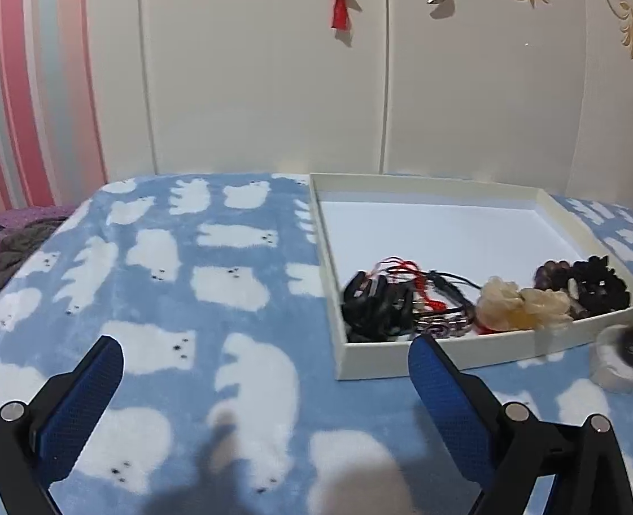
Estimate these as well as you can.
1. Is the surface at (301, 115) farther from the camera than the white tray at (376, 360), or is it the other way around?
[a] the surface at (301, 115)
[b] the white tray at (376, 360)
a
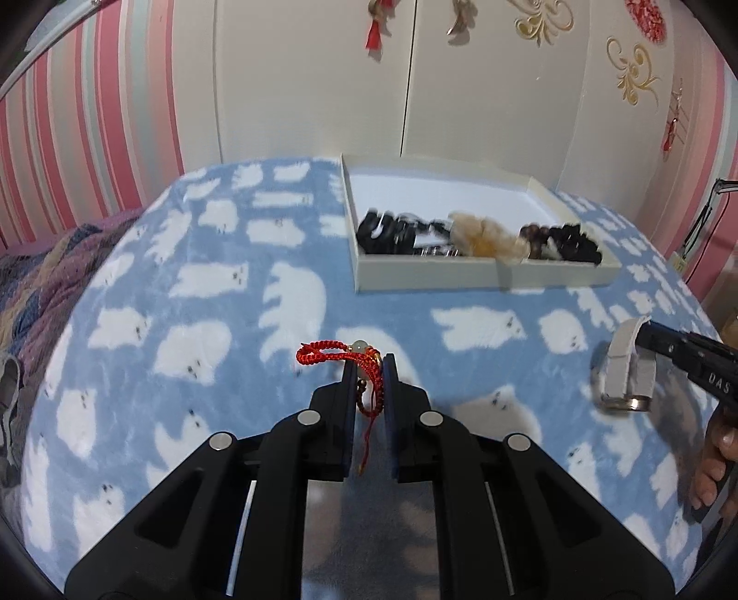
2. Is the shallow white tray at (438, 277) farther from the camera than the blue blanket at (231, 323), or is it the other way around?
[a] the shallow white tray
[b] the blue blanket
a
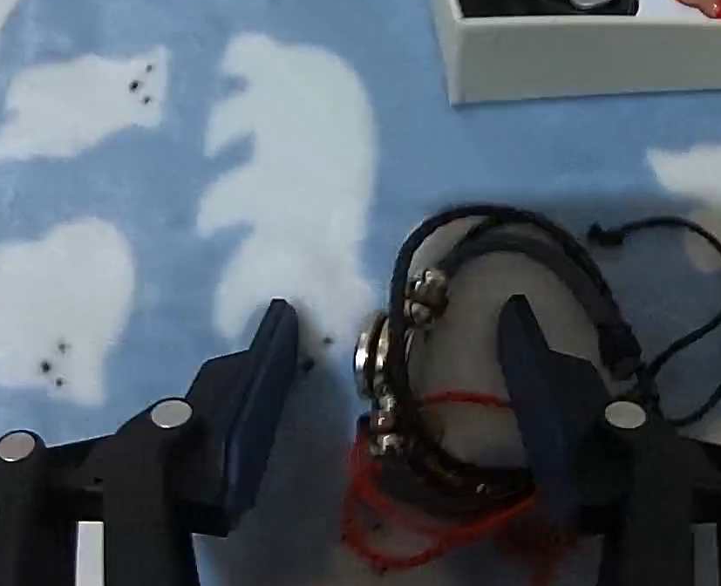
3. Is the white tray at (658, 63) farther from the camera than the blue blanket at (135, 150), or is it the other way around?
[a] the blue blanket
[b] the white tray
a
